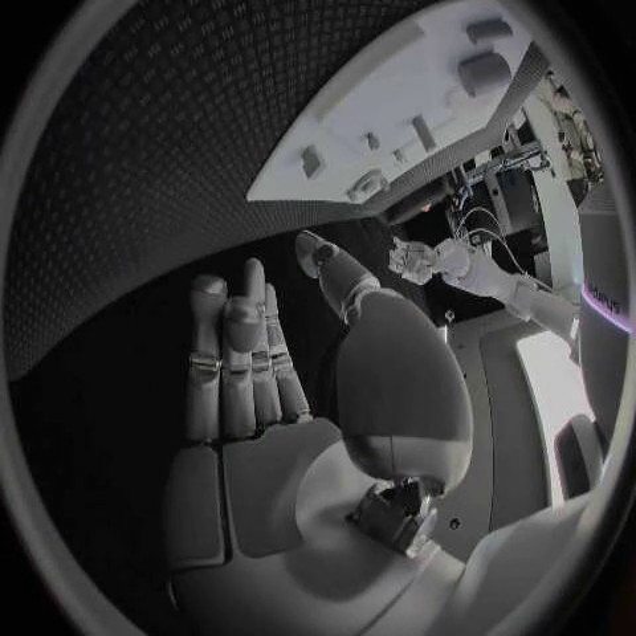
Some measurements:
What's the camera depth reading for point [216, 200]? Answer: 15.8 cm
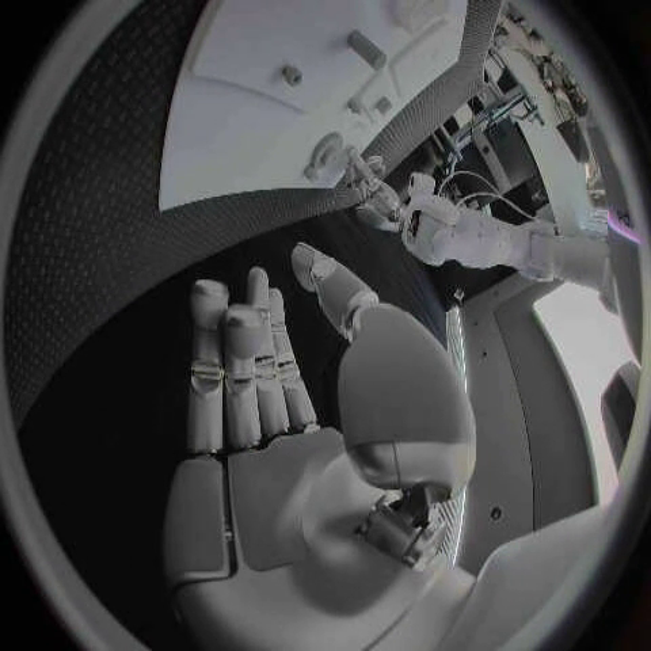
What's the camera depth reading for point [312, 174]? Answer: 25.7 cm
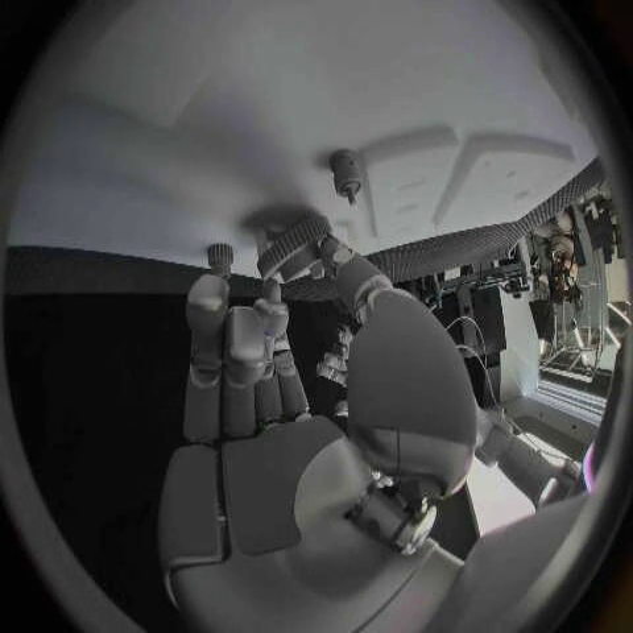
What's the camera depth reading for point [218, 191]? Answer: 7.6 cm
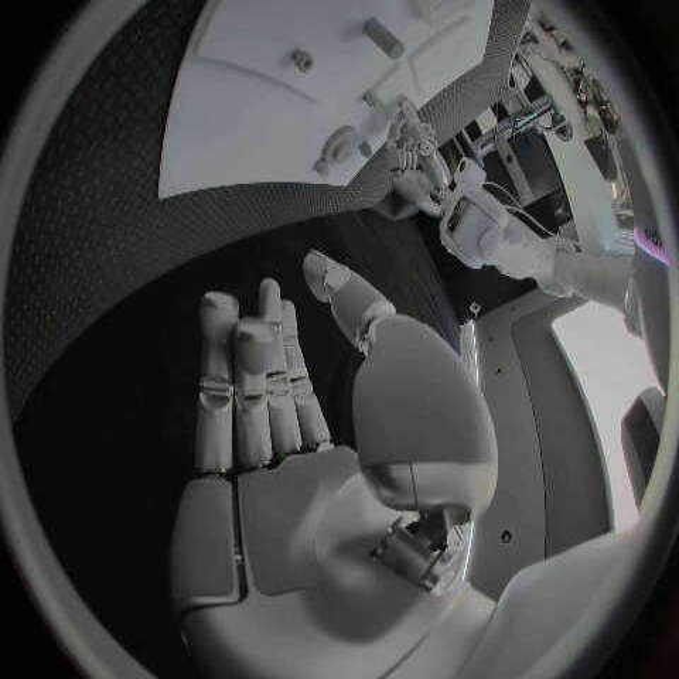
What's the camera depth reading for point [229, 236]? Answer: 25.4 cm
